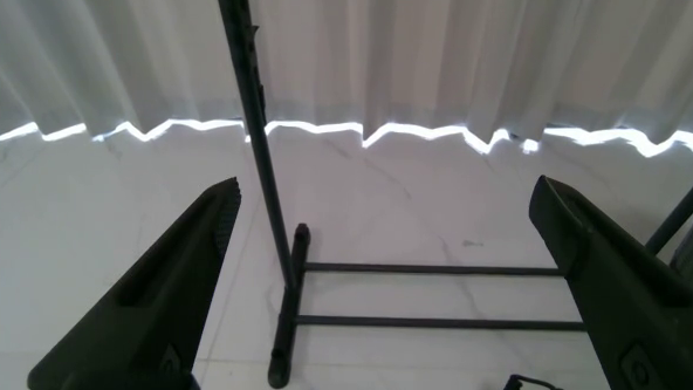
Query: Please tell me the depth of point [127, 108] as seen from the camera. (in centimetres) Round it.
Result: Looks like 135 centimetres.
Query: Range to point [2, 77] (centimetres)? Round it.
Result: Roughly 126 centimetres.
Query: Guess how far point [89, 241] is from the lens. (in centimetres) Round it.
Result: 102 centimetres.
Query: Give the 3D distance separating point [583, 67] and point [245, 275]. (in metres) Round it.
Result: Around 1.22 metres, point to point.
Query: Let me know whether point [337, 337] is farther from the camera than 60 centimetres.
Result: Yes.
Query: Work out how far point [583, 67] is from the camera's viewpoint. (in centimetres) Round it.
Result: Roughly 120 centimetres.
